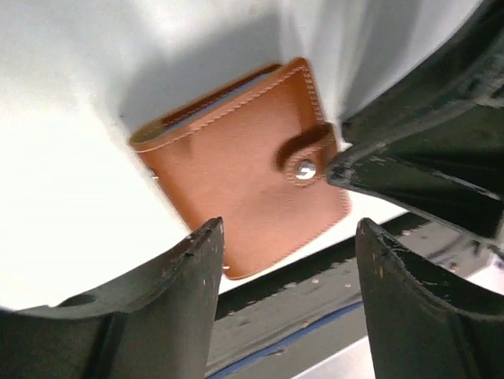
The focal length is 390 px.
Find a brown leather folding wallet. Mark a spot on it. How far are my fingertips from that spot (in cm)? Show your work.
Where the fingertips would meet: at (289, 228), depth ≈ 14.9 cm
Brown leather folding wallet: at (238, 150), depth ≈ 17.0 cm
Ahead = object depth - fingertip depth = 17.0 - 14.9 = 2.1 cm
Right of the fingertips ≈ -2.2 cm
Down from the fingertips ≈ -3.1 cm
Straight-line distance = √(ahead² + right² + down²) = √(2.1² + (-2.2)² + (-3.1)²) = 4.3 cm
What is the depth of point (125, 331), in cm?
6.2
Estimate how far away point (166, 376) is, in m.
0.082
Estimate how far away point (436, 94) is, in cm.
14.7
